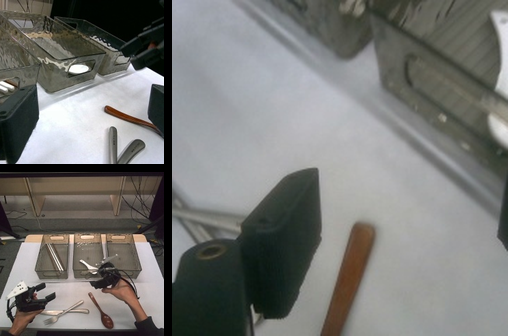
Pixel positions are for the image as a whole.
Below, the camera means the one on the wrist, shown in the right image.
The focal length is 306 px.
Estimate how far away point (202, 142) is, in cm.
23.6
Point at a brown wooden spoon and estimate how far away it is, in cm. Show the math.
Position in the image: (349, 276)
Edge pixels: (337, 277), (360, 283)
Apparent span = sqrt((360 - 337)**2 + (283 - 277)**2) = 24 px
Physical span ~ 1.5 cm
Distance from the camera = focal length * physical span / apparent span = 306 * 1.5 / 24 = 19.1 cm
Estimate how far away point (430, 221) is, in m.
0.20
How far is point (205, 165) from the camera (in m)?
0.23
